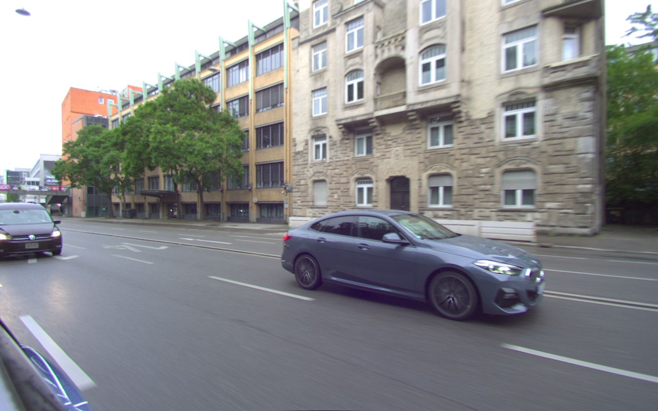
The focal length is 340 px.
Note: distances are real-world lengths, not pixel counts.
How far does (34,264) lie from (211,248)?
512 cm

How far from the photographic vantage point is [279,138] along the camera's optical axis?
35.9m

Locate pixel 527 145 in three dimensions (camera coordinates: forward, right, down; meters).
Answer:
(16.50, 9.83, -2.74)

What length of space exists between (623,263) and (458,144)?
10612 millimetres

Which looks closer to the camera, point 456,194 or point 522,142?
point 522,142

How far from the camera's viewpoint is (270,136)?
1580 inches

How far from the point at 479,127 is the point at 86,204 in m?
73.6

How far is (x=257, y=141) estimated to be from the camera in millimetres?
38917

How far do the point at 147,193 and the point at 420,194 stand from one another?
4253cm

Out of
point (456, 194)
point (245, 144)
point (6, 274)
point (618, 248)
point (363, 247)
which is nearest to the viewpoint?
point (363, 247)

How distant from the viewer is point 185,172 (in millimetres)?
33667

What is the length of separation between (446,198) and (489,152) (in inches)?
137

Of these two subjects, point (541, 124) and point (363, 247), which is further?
point (541, 124)

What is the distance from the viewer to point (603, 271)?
305 inches

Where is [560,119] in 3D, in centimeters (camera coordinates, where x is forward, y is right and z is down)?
(1558, 1076, -376)

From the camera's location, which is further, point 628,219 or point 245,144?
point 245,144

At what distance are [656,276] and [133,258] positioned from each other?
13.4 m

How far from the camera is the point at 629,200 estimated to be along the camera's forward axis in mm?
29180

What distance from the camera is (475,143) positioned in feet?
59.4

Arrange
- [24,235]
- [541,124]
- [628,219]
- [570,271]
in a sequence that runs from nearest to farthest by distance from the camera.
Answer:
[570,271]
[24,235]
[541,124]
[628,219]

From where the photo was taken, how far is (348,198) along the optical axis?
2365 centimetres

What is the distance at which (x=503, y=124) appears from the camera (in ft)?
57.4

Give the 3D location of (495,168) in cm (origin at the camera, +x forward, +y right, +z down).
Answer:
(1742, 873, -176)
